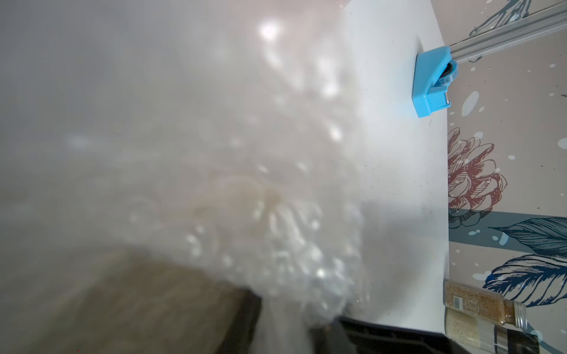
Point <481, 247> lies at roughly 508 mm from the camera.
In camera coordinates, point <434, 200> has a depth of 391 mm.
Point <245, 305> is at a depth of 75 mm.
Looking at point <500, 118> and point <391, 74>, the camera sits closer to point <391, 74>.
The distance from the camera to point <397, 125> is 247 mm.
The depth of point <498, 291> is 475 mm.
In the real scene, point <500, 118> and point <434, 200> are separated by 362 mm, point to point.
